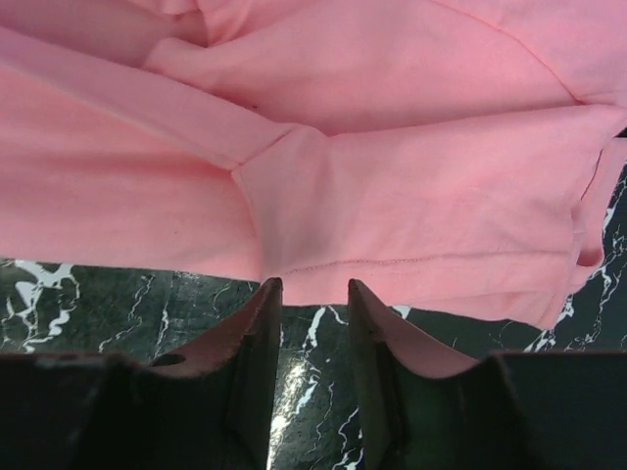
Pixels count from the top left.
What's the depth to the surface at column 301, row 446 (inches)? 10 inches or so.
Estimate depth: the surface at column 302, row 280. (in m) 0.17 metres, roughly.
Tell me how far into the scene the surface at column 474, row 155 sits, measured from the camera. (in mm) About 176 millimetres.
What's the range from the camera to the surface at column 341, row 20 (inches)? Maybe 6 inches.
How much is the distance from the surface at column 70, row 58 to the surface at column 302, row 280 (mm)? Roughly 116 millimetres.
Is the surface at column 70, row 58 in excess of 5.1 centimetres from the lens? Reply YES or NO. YES
